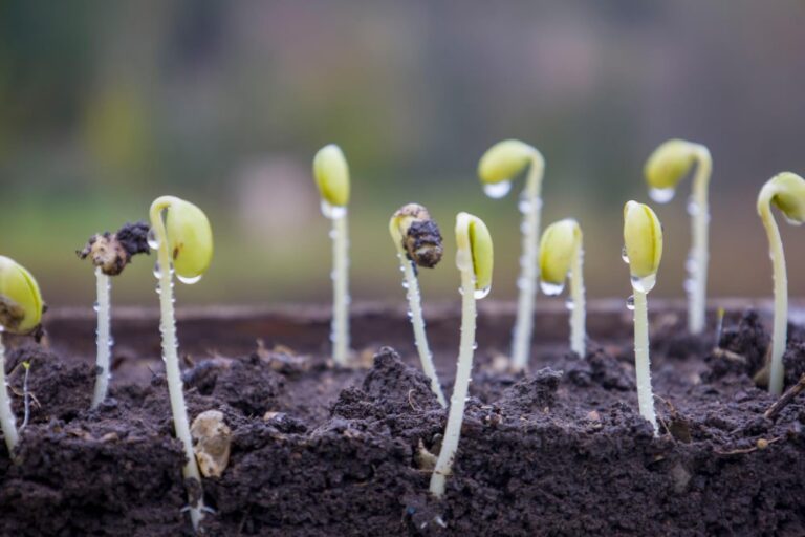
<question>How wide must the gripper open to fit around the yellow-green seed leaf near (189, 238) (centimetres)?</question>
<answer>approximately 0.8 centimetres</answer>
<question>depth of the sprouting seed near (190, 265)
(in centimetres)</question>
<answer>approximately 25.3 centimetres</answer>
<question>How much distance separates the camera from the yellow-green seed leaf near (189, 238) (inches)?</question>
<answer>approximately 9.9 inches</answer>
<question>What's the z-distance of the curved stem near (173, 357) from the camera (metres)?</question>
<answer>approximately 0.260 metres</answer>
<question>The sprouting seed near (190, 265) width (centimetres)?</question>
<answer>approximately 1.2 centimetres</answer>
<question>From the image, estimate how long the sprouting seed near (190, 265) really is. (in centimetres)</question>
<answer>approximately 6.2 centimetres</answer>
